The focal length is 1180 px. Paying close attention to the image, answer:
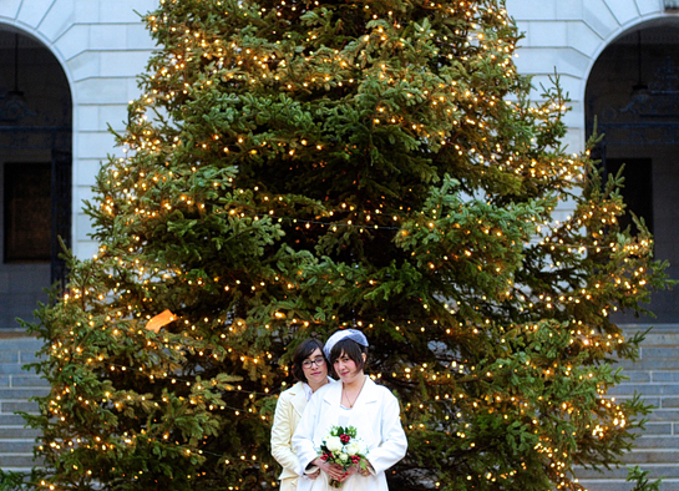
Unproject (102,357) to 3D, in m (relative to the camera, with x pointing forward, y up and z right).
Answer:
(7.98, -0.76, -1.61)

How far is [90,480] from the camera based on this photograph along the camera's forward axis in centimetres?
853

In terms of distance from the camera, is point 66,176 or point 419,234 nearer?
point 419,234

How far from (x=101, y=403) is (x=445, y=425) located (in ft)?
8.25

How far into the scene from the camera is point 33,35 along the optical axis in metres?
19.1

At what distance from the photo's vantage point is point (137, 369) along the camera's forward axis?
8263mm

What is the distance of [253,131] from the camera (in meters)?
8.80

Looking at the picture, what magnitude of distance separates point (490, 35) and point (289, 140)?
201cm

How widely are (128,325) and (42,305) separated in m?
1.06

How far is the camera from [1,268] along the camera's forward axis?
24186mm

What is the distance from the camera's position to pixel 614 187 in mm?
9758

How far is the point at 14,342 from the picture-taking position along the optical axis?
15959 mm

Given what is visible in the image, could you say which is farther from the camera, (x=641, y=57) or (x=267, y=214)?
(x=641, y=57)

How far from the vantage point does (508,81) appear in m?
9.20

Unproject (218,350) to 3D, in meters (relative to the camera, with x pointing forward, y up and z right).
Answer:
(8.40, -0.75, -0.87)

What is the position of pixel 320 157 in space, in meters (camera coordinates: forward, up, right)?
(8.75, 0.65, -0.14)

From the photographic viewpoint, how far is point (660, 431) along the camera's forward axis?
13.5m

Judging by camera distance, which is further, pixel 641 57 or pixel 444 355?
pixel 641 57

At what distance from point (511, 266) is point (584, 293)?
1.08m

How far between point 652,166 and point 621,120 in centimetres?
123

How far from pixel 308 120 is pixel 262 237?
2.93ft
